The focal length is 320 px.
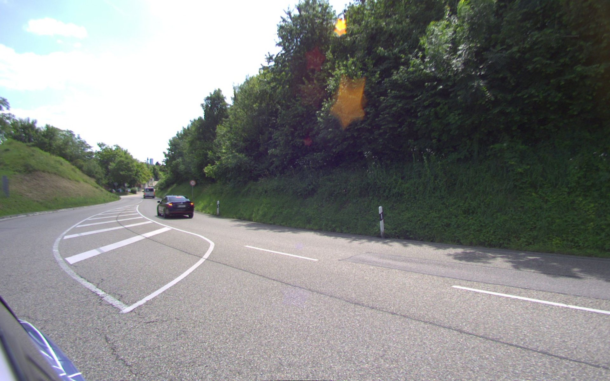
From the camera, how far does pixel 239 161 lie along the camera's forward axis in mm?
22930

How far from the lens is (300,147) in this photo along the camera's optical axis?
17.4m

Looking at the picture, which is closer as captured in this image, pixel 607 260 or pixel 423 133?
pixel 607 260

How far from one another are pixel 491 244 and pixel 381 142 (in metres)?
5.85

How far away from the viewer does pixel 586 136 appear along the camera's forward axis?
31.6 ft

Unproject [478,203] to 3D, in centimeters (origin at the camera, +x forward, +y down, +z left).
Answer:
(1041, 45, -584)

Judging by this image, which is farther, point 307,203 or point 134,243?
point 307,203

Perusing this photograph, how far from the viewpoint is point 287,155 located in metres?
18.3

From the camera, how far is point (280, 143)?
20765 mm

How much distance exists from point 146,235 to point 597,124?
16.9 meters

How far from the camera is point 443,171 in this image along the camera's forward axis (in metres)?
11.6

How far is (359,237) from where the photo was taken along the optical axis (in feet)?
39.3

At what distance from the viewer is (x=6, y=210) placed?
22.2 meters

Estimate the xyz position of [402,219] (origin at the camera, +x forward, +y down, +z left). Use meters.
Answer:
(11.77, 1.10, -3.80)

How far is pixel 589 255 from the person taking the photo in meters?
7.60

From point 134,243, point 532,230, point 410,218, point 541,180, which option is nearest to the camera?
point 532,230

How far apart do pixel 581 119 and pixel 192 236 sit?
14.2 metres

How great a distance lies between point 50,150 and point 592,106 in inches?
3369

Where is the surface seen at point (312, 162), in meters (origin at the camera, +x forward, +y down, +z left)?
(17.36, -1.44, -0.64)

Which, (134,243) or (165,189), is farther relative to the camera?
(165,189)

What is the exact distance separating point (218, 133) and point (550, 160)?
30.5 meters

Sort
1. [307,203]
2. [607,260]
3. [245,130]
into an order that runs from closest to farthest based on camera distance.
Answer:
[607,260] < [307,203] < [245,130]

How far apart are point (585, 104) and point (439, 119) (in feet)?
13.5
